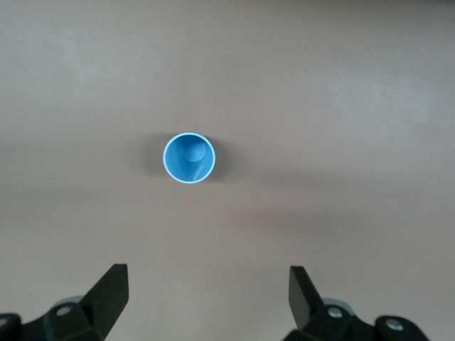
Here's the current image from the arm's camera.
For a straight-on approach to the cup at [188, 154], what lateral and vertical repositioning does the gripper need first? left 62 millimetres, up 50 millimetres
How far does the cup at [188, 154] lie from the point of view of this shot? 518 millimetres
